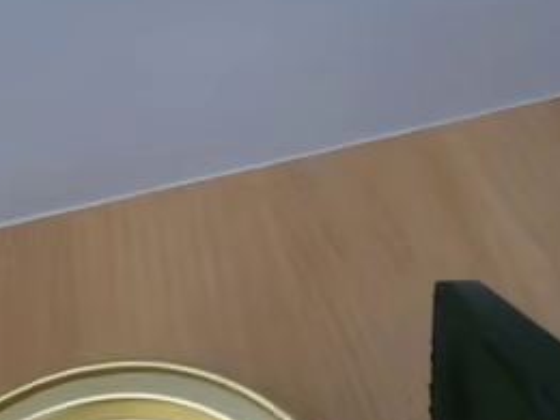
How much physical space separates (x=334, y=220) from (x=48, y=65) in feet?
0.51

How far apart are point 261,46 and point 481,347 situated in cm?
28.0

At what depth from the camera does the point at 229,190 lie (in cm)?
43.0

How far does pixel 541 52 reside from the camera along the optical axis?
41.0cm

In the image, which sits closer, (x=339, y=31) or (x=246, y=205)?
(x=339, y=31)

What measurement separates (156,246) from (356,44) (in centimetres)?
13.8

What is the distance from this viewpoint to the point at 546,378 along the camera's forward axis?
0.09m

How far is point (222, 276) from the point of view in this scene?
402mm

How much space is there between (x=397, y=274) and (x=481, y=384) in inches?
11.60

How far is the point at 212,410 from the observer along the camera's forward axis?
0.933 ft

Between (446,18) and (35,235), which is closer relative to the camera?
(446,18)

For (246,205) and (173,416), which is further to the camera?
(246,205)

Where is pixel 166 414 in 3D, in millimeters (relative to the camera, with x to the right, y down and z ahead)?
(-37, 67, 288)

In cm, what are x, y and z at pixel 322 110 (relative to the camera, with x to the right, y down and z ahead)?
(2.1, -4.9, 40.8)

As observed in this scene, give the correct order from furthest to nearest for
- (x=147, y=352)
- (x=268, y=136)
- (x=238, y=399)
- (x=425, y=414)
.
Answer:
(x=268, y=136) > (x=147, y=352) > (x=425, y=414) > (x=238, y=399)

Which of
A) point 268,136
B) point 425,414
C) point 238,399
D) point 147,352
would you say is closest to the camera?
point 238,399

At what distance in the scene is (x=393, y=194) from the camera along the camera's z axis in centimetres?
41.8

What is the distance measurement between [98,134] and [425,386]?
183mm

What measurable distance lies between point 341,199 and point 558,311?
11.4 centimetres

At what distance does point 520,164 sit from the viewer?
41.9cm

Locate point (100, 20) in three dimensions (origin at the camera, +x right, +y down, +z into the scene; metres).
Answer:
(-0.072, -0.076, 0.330)

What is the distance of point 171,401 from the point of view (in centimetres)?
28.9

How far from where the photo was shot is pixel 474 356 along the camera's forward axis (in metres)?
0.10
